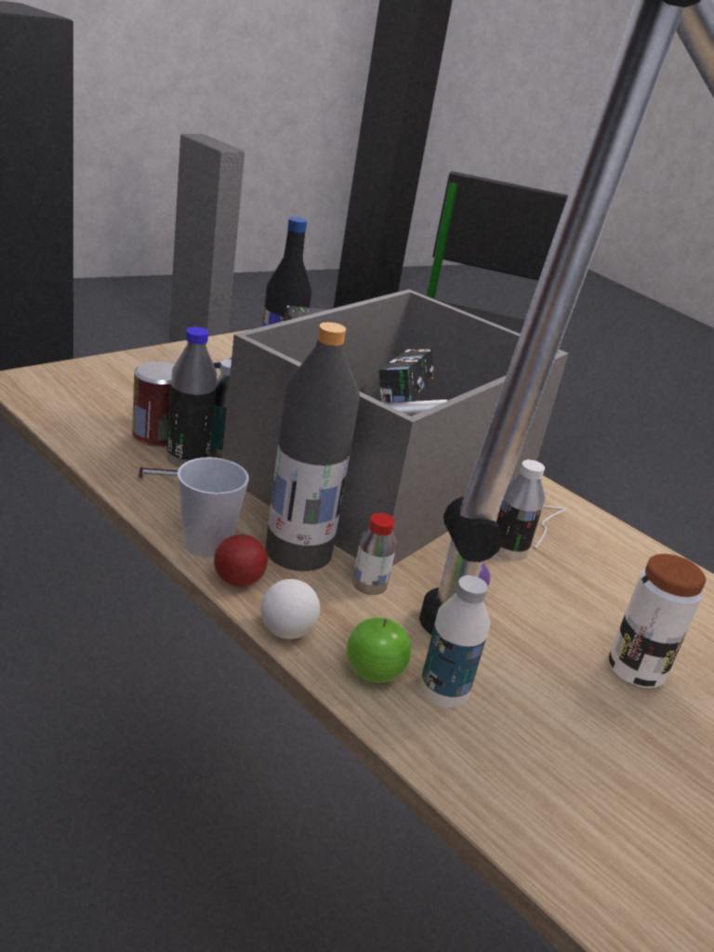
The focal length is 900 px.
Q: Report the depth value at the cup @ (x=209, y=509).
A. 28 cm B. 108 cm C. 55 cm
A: B
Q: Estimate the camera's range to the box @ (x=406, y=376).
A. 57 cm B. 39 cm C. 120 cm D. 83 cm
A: C
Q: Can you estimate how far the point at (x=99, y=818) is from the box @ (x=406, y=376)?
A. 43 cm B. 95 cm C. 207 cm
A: B
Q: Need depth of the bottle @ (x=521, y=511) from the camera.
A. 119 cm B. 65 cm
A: A
